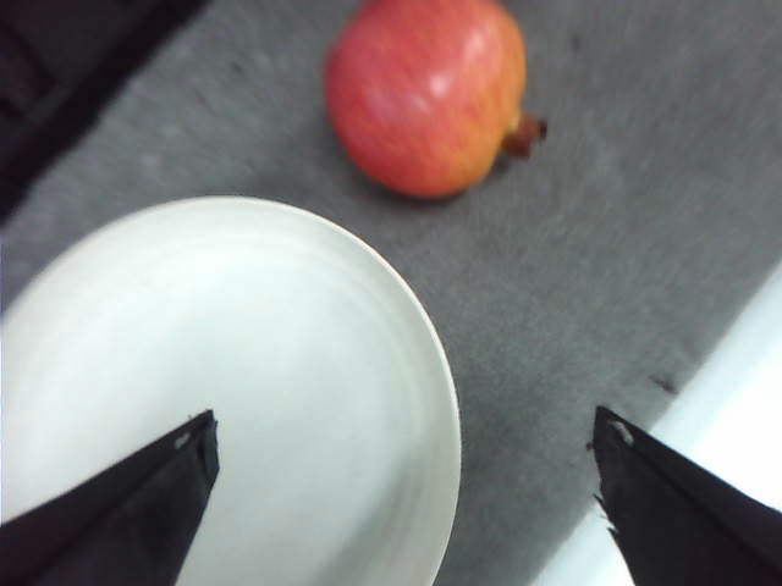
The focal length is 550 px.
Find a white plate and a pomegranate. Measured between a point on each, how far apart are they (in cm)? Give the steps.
White plate: pixel (248, 310), depth ≈ 24.6 cm
Pomegranate: pixel (428, 73), depth ≈ 19.2 cm
Offset across the image ≈ 11.4 cm
Depth offset = 24.6 - 19.2 = 5.4 cm
Total distance = √(offset across the image² + depth offset²) = √(11.4² + 5.4²) = 12.6 cm
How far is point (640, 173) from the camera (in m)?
0.246
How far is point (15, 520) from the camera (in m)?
0.080
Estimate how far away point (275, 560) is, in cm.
21.7
